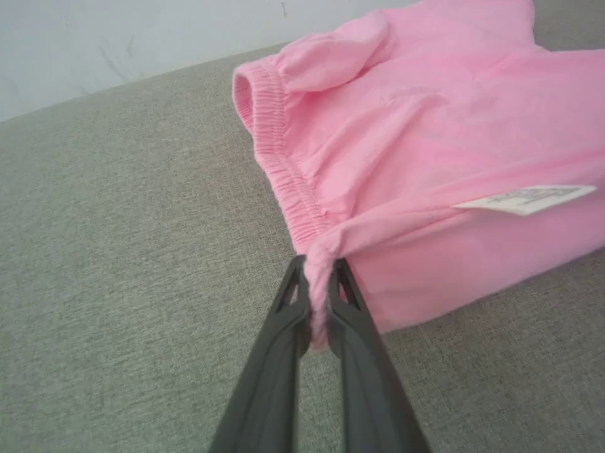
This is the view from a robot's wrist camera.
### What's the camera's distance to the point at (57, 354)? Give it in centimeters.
roughly 16.3 centimeters

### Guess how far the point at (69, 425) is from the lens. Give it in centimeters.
roughly 14.6 centimeters

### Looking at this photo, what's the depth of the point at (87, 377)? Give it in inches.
roughly 6.1 inches

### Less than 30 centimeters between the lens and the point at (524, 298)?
yes

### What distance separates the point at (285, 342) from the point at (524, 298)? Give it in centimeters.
roughly 12.9 centimeters

